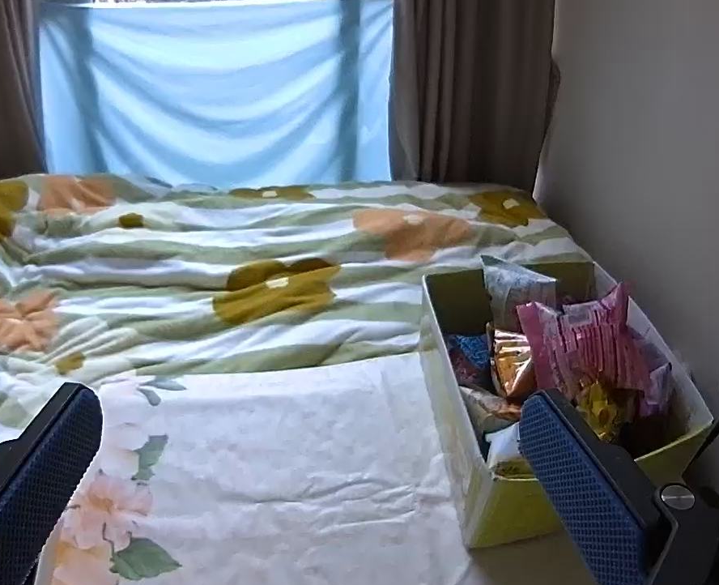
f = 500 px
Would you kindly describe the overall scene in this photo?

The photo shows a bed with a green and white striped, flowered cover, in front of a window hung with light blue fabric and dark curtains. A yellow-green box full of colorful packets stands at the right, beside a white floral cloth. Two dark blue gripper jaws reach in from the bottom corners.

Depth estimate for the box near [506, 509], please.

43.5cm

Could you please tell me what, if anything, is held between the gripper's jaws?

Nothing, the jaws are empty.

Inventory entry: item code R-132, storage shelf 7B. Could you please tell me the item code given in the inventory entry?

The item code is R-132.

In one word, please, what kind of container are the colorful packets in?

Box

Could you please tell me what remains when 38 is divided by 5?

The remainder is 3 when 38 is divided by 5.

